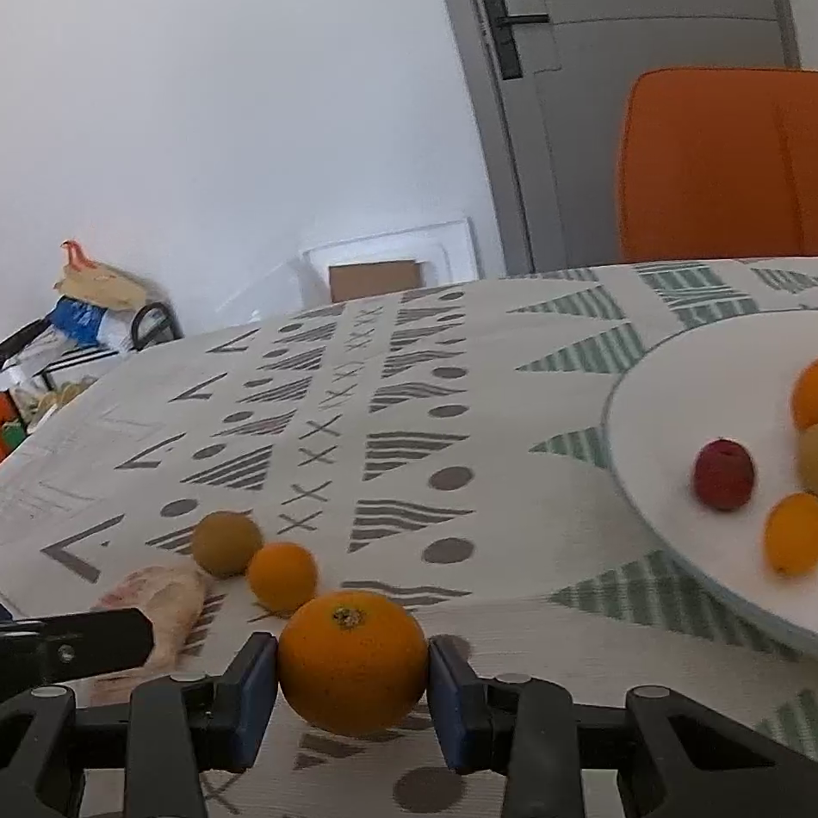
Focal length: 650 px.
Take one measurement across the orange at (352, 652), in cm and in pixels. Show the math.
True size ≈ 3.1 cm
Opposite edges: (352, 591), (352, 735)
Apparent size = 735 - 591 = 144 px
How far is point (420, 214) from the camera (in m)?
1.574
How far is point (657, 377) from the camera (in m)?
0.228
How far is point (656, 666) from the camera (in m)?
0.164
